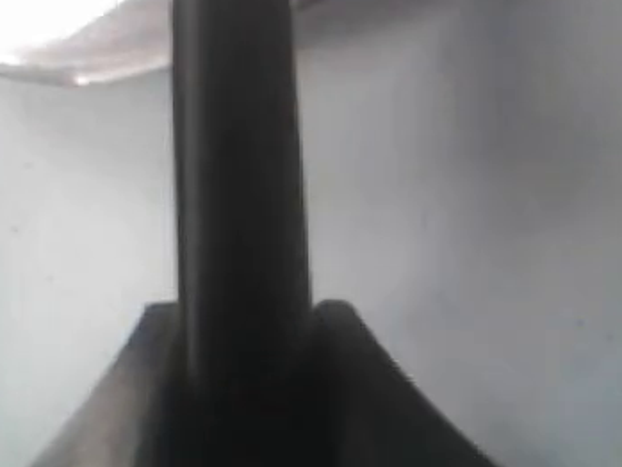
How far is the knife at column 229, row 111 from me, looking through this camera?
Somewhere near 0.102 metres.

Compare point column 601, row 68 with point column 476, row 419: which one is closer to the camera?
It's point column 601, row 68.

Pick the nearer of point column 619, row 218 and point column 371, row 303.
Point column 619, row 218 is the nearer one.

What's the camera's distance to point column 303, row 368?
Roughly 0.102 metres from the viewpoint.

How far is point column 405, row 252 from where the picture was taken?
Roughly 0.141 metres.

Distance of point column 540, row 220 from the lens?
0.127 metres, roughly.

